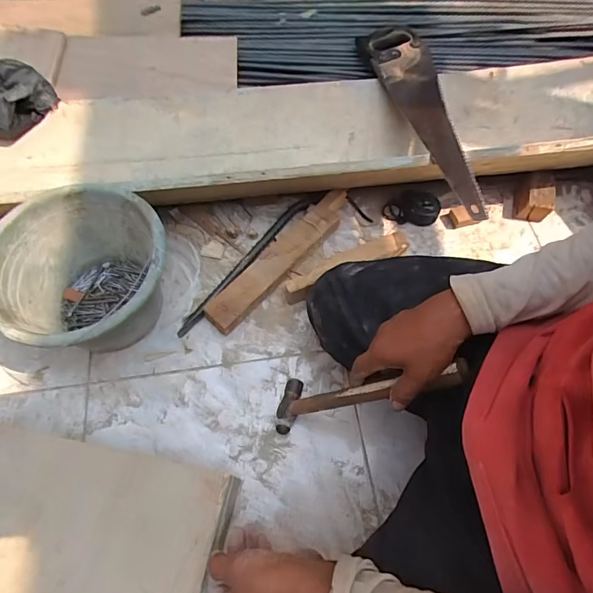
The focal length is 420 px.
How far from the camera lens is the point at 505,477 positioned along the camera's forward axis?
33.8cm

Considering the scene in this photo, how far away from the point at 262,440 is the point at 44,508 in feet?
0.914

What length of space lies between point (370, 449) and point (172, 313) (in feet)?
1.261

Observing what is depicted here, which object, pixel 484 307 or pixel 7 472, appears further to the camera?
pixel 7 472

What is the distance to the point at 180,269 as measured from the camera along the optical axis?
0.749 m

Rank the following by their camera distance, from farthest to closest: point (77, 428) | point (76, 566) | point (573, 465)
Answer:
point (77, 428)
point (76, 566)
point (573, 465)

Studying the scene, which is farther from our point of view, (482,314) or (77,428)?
(77,428)

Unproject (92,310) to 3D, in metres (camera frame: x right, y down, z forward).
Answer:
(-0.332, 0.022, 0.690)

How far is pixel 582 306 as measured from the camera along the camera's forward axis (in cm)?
38.1

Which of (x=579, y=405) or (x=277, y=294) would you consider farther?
(x=277, y=294)

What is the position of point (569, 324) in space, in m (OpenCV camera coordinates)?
(0.241, 0.025, 0.373)

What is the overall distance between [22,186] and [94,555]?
0.616m

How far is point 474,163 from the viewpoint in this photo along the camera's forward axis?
27.64 inches

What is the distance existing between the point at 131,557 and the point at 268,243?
0.502 m

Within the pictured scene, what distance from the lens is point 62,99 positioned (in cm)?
75.7

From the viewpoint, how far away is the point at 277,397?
0.647 metres

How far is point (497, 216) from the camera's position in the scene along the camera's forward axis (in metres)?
0.809

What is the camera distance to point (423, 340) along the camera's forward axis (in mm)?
421

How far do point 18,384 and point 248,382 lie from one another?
35.2 cm

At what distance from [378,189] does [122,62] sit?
21.26 inches

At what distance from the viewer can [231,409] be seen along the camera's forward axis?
63.9cm

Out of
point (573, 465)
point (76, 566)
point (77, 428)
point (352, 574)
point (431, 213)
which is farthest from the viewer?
point (431, 213)

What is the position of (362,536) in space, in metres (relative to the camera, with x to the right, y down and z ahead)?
(0.088, 0.319, 0.564)
